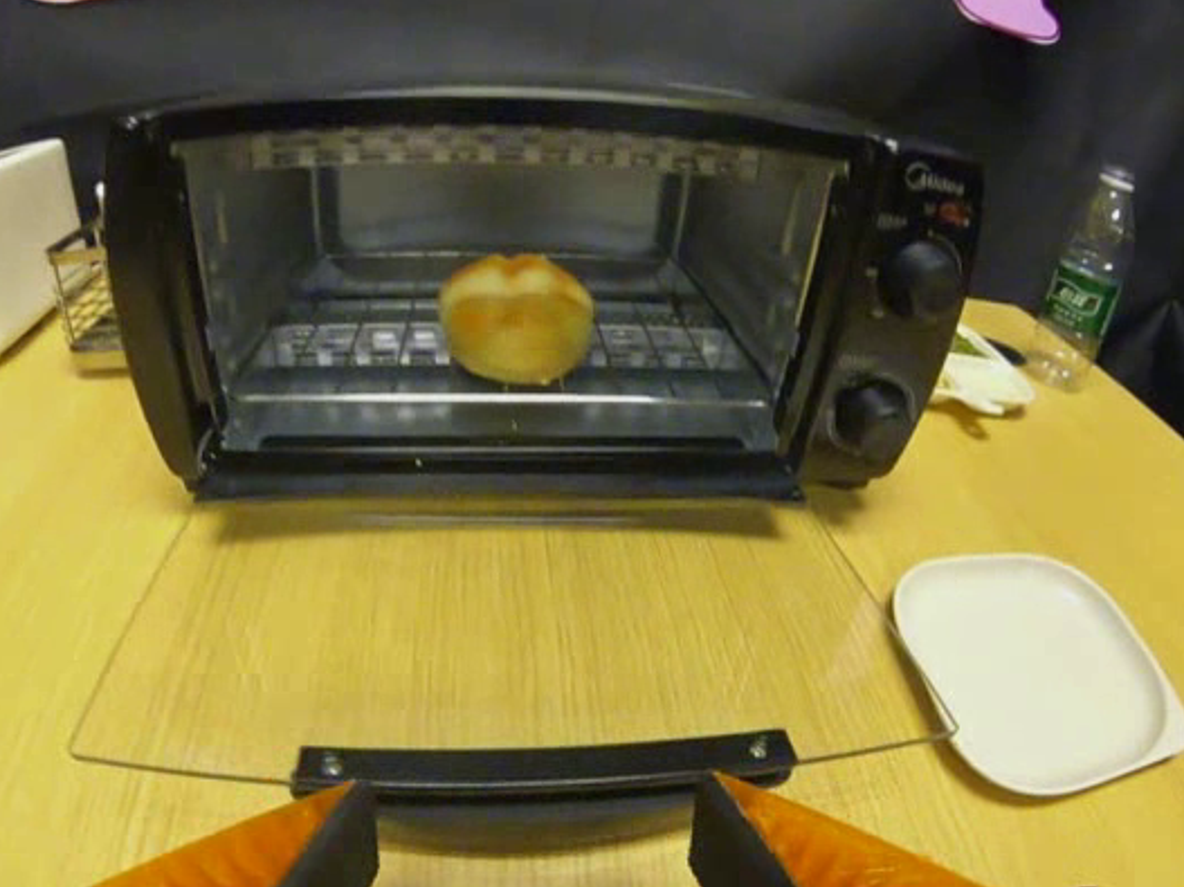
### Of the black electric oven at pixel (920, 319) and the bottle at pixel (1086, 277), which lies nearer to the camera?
The black electric oven

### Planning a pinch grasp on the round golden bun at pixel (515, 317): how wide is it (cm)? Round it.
6 cm

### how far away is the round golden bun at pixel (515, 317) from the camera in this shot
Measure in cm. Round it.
28 cm

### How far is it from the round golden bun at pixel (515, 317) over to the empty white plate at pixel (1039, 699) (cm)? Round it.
28 cm

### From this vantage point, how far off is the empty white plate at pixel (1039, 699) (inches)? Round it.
9 in

